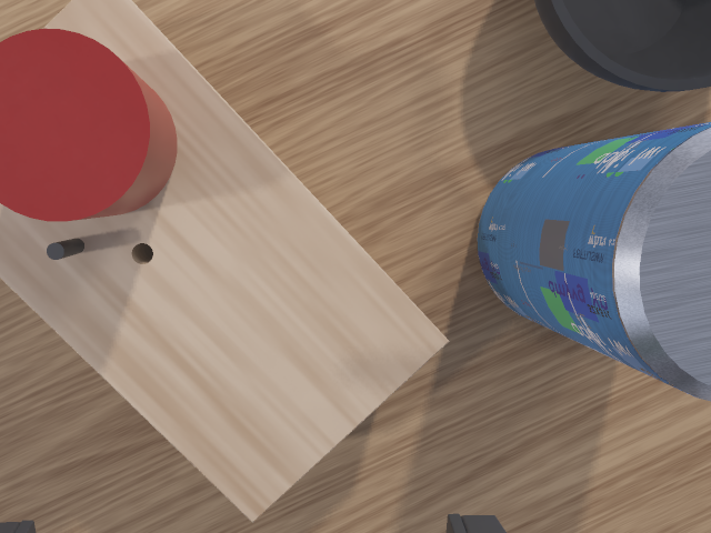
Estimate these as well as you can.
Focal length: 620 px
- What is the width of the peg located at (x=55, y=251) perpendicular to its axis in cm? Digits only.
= 0.5
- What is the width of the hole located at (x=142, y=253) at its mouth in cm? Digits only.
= 0.7
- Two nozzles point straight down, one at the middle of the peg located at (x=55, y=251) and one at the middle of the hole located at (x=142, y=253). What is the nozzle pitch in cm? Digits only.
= 2.0
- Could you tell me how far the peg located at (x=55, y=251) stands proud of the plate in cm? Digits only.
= 1.9
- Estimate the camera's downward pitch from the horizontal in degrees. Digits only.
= 80
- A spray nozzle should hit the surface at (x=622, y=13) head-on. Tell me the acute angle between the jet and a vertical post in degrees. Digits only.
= 0
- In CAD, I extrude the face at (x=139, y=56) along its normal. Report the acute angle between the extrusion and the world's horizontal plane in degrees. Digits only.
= 90
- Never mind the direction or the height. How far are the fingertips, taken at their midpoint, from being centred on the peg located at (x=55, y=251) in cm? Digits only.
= 7.2
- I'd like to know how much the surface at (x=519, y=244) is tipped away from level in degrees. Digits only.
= 90
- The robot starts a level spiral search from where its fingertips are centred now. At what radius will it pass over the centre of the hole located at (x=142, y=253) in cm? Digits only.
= 5.7
